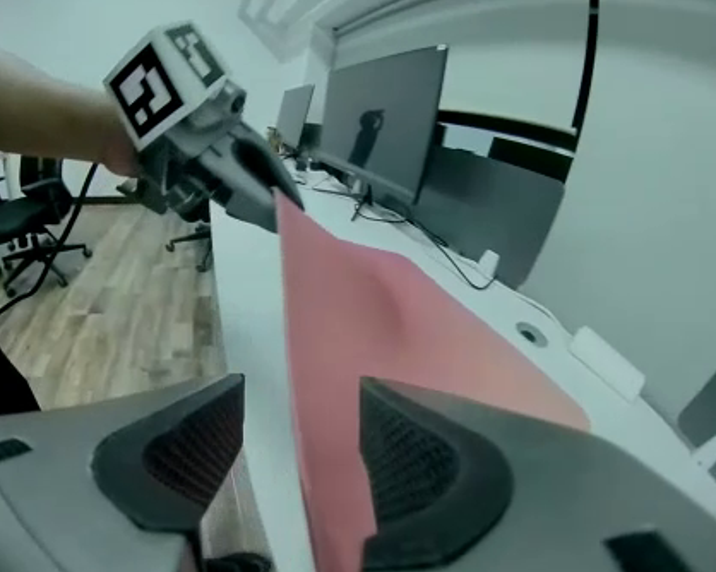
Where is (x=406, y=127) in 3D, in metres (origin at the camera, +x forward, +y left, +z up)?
(0.567, -0.133, 0.378)

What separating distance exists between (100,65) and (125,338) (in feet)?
8.006

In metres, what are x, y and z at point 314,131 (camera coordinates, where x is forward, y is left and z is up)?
(1.285, 0.220, 0.873)

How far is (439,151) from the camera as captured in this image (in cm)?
66.6

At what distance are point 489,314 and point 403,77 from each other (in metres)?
0.574

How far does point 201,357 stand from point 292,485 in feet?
3.596

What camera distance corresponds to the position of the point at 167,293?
4.116 ft

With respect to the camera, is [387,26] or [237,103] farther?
[387,26]

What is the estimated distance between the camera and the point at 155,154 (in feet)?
0.444

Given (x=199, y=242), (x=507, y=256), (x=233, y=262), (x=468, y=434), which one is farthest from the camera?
(x=199, y=242)

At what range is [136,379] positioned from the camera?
2.650 ft

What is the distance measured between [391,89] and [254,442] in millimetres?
775

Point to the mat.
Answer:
[384,314]

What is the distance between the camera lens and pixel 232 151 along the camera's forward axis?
0.178 meters

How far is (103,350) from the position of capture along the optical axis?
2.694 feet

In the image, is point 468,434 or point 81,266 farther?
point 81,266

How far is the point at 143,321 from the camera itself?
1.044 m

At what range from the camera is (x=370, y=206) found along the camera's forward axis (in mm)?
900
